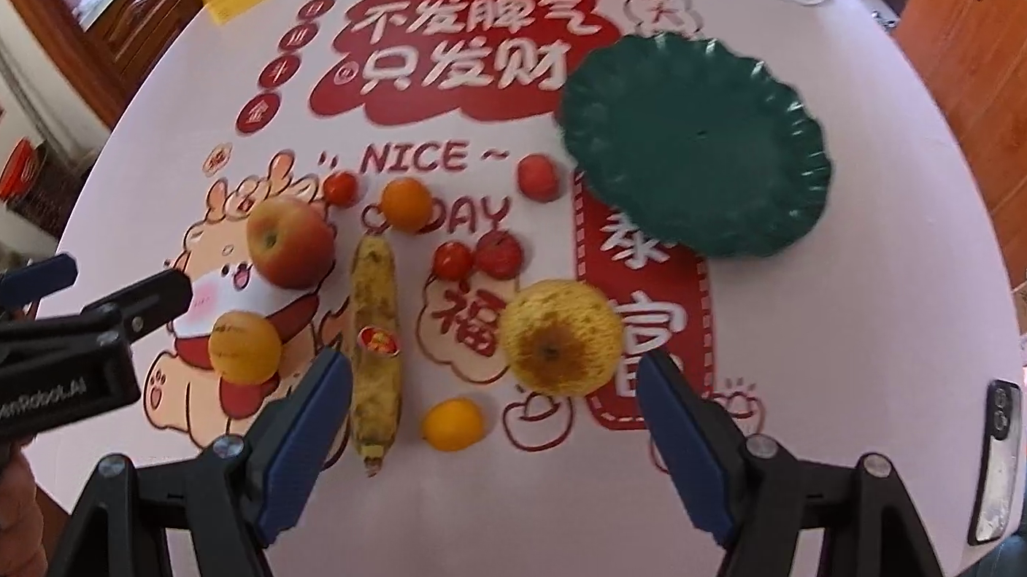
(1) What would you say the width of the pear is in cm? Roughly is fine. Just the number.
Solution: 7
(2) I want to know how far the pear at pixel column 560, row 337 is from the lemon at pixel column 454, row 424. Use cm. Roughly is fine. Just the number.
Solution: 8
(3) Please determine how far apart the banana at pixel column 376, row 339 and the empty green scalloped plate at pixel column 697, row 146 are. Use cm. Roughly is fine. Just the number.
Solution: 28
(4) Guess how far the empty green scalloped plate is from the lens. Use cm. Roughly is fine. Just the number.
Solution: 33
